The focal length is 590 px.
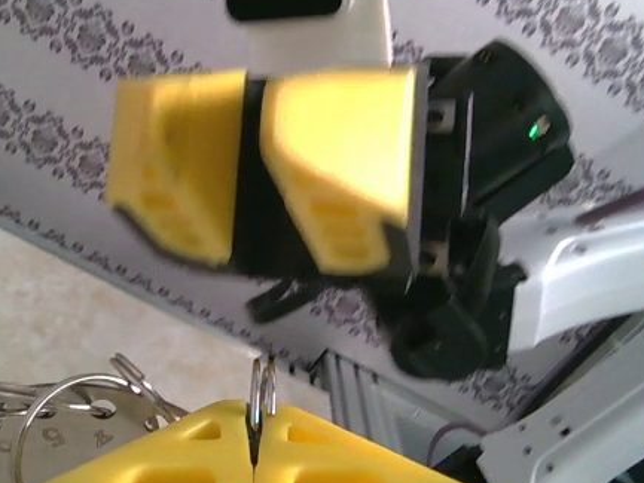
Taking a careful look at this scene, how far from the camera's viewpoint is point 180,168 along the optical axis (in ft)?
0.438

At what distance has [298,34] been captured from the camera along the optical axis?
0.654ft

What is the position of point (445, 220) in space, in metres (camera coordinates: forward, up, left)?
(0.193, 0.007, -0.039)

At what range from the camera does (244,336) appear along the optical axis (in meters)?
0.759

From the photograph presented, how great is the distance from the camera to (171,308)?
71.3cm

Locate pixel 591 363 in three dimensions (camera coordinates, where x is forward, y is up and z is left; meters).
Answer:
(0.781, -0.152, -0.335)

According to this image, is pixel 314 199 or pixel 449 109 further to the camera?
pixel 449 109

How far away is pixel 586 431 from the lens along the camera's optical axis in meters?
0.428

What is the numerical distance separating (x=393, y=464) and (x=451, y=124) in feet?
0.457

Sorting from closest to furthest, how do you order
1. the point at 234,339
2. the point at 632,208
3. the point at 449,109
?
the point at 449,109
the point at 632,208
the point at 234,339

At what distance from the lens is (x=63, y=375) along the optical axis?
1.569 feet

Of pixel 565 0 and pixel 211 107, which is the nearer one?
pixel 211 107

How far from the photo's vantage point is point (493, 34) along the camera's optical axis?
2.029 ft

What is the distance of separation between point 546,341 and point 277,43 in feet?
2.283

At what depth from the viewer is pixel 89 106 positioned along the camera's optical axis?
0.620 m

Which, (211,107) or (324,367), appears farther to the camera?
(324,367)

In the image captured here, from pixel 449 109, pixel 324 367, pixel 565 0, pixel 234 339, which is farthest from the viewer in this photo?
pixel 324 367

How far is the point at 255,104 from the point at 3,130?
56.6 centimetres

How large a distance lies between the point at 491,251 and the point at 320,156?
0.188 m

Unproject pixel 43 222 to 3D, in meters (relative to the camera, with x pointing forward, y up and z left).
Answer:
(0.673, 0.023, 0.336)

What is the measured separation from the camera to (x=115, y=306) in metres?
0.592

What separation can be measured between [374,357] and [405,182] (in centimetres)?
68.3
